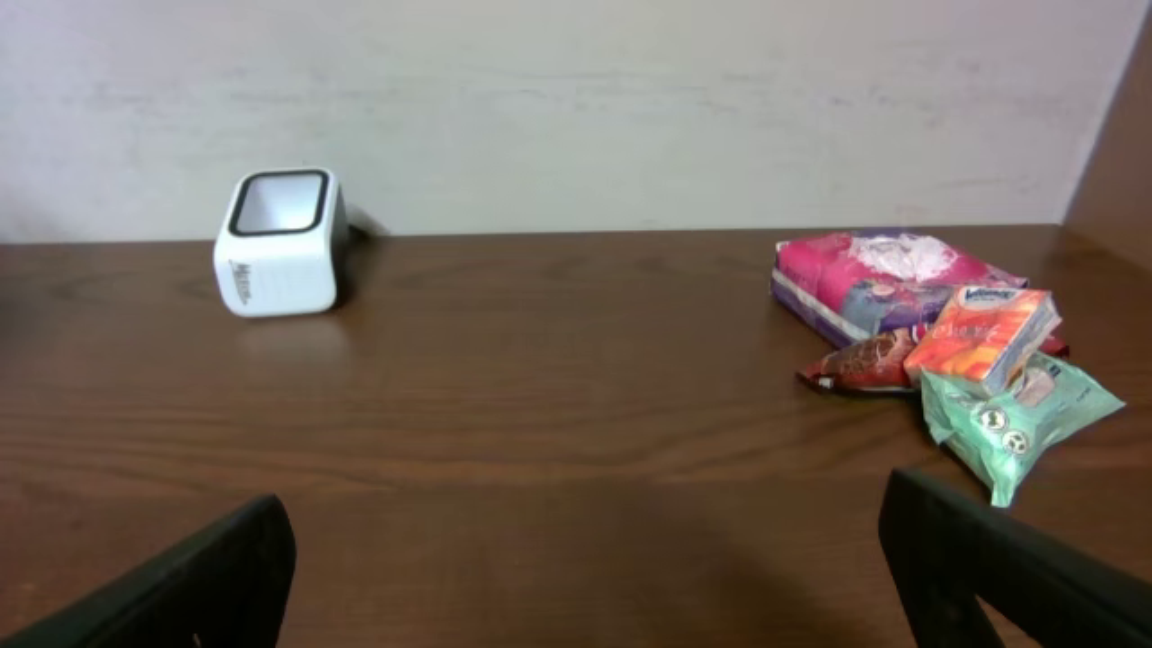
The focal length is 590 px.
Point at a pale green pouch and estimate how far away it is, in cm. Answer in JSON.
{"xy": [1008, 414], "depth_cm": 31.0}
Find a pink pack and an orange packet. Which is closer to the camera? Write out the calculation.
Pink pack: pixel (882, 278), depth ~ 40.1 cm
Orange packet: pixel (981, 339), depth ~ 33.8 cm
Compare the depths: 33.8 < 40.1
Answer: orange packet
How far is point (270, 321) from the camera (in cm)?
47.1
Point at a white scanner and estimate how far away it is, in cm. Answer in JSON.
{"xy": [279, 243], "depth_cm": 45.0}
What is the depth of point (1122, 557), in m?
0.28
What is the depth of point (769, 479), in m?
0.32
